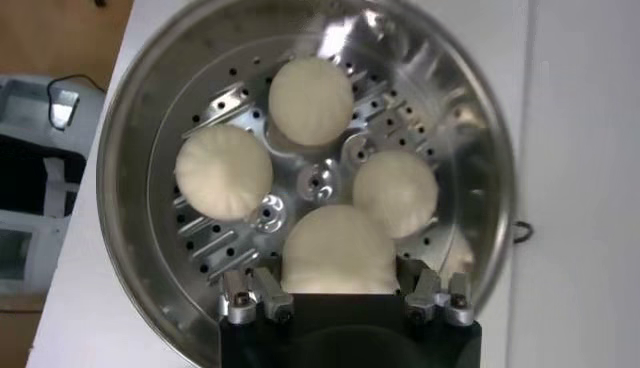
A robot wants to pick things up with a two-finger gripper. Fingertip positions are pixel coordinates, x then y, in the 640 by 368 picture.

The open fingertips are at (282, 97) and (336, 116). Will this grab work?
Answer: No

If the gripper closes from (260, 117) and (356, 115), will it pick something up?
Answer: Yes

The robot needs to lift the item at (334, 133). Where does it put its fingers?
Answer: [[263, 85], [355, 127]]

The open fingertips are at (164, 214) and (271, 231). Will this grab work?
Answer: No

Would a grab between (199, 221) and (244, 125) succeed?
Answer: Yes

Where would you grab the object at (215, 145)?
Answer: [[177, 202], [274, 148]]

